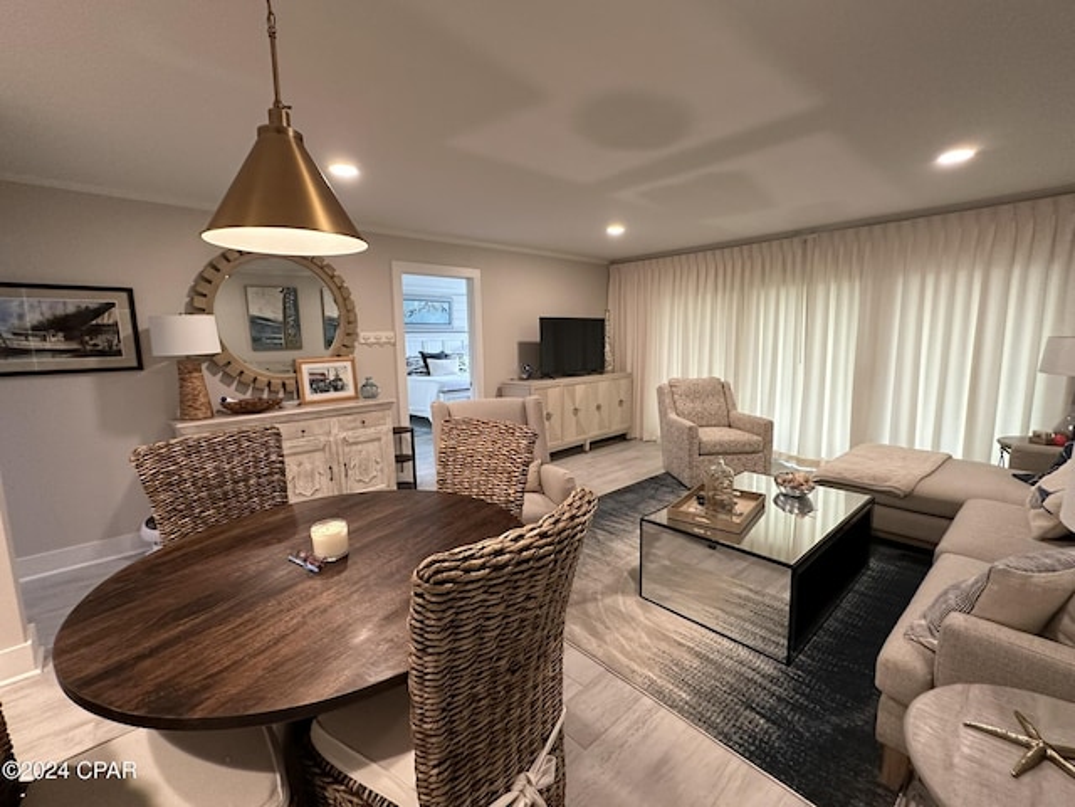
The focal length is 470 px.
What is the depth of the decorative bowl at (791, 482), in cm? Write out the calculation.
Opposite edges: (774, 483), (813, 483)
True span ≈ 22.4 cm
Apparent span = 813 - 774 = 39 px
Distance from the camera = focal length * true span / apparent span = 470 * 22.4 / 39 = 269.9 cm
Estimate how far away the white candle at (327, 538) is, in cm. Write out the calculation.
Opposite edges: (329, 519), (329, 562)
True span ≈ 11.8 cm
Apparent span = 562 - 519 = 43 px
Distance from the camera = focal length * true span / apparent span = 470 * 11.8 / 43 = 129.0 cm
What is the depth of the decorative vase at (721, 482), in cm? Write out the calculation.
Opposite edges: (718, 457), (719, 513)
True span ≈ 29.2 cm
Apparent span = sqrt((719 - 718)^2 + (513 - 457)^2) = 56 px
Distance from the camera = focal length * true span / apparent span = 470 * 29.2 / 56 = 245.1 cm
